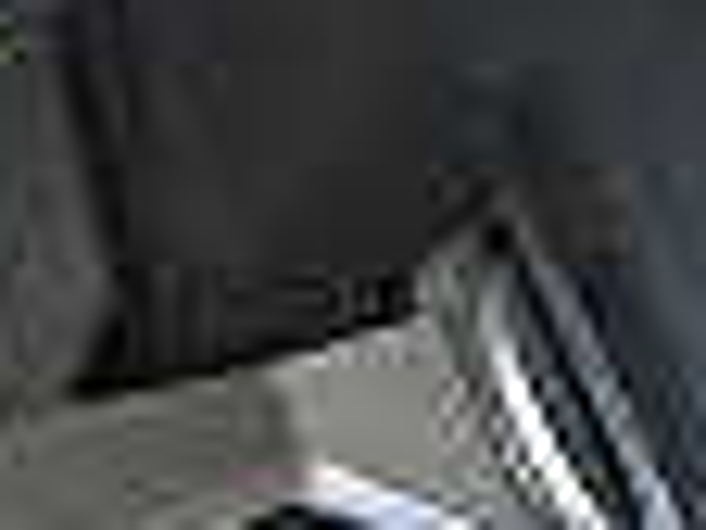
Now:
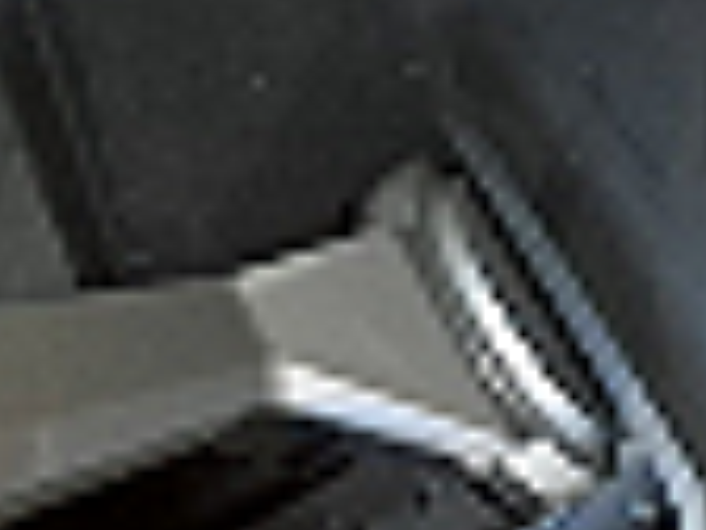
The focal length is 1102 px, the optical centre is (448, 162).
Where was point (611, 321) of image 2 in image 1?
[647, 426]
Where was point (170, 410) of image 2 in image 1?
[199, 519]
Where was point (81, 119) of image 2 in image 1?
[134, 132]
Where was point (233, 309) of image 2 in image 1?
[271, 402]
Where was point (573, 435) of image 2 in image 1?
out of view
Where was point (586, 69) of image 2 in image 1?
[648, 156]
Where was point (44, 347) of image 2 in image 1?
[83, 452]
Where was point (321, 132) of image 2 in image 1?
[371, 179]
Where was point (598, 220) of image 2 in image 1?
[644, 313]
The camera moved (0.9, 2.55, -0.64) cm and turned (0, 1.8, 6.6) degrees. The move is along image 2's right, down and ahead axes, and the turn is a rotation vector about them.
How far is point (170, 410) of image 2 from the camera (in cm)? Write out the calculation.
Match in image 1: (199, 519)
Lens distortion: small
Without the rotation = (199, 519) rotated by (0, -1.8, -6.6) degrees = (206, 550)
Parallax in y = 550 - 410 = 140 px
Pixels from centre = 550 - 162 = 388 px
Depth = (focal length * move down - pixels from centre * move ahead) / parallax = (1102 * 2.55 - 388 * (-0.64)) / 140 = (2810.1 - (-248.32)) / 140 = 3058.42 / 140 = 21.8 cm
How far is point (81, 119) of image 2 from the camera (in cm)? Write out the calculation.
Match in image 1: (134, 132)
Lens distortion: small
Without the rotation = (134, 132) rotated by (0, -1.8, -6.6) degrees = (95, 170)
Parallax in y = 170 - 119 = 51 px
Pixels from centre = 170 - 162 = 8 px
Depth = (focal length * move down - pixels from centre * move ahead) / parallax = (1102 * 2.55 - 8 * (-0.64)) / 51 = (2810.1 - (-5.12)) / 51 = 2815.22 / 51 = 55.2 cm
